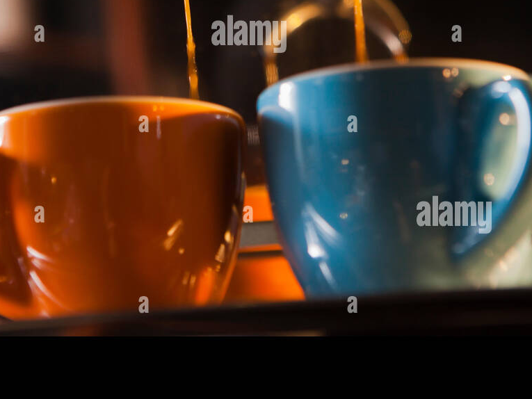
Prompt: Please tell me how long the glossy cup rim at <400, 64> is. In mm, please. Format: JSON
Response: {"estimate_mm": 64}

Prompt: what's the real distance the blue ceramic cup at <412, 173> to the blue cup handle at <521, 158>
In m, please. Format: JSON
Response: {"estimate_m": 0.026}

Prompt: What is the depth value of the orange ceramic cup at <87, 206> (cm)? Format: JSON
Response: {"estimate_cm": 32.8}

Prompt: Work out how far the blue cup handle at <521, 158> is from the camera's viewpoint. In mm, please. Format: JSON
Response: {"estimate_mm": 317}

